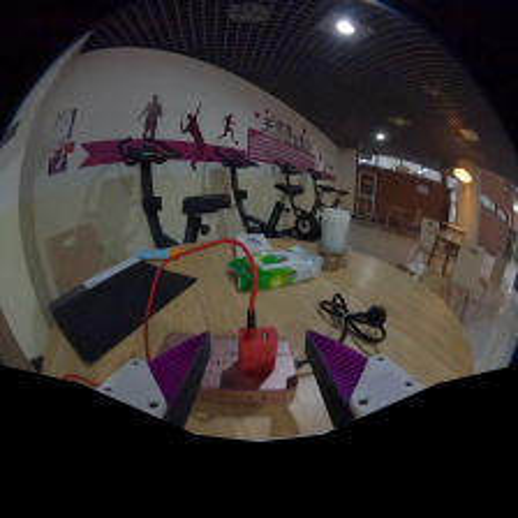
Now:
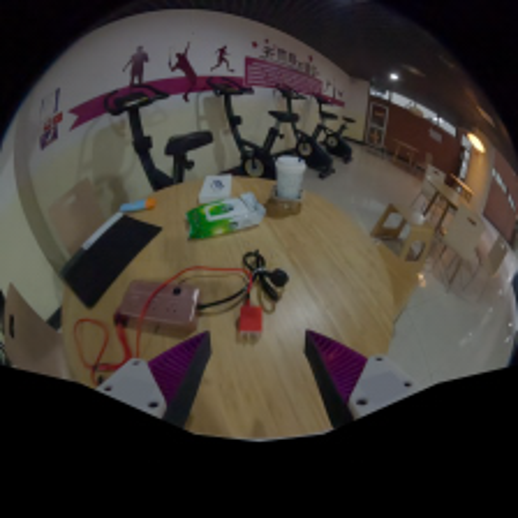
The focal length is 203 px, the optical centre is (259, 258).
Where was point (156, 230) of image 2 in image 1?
[189, 280]
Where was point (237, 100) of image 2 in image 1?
[241, 173]
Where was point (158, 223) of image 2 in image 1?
[190, 273]
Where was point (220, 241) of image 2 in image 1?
[281, 293]
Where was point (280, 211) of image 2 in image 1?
[329, 265]
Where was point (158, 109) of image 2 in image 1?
[167, 173]
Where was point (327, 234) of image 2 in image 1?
[382, 280]
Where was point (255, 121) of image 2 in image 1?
[256, 199]
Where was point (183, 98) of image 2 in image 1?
[191, 166]
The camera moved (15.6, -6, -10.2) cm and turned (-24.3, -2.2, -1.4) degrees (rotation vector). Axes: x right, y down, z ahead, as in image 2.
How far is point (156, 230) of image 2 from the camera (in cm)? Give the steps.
Match in image 1: (189, 280)
Lens distortion: too large to triangulate
Estimated depth ≈ 52.6 cm
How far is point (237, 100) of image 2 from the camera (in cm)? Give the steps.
Match in image 1: (241, 173)
Lens distortion: too large to triangulate
Estimated depth ≈ 200.1 cm
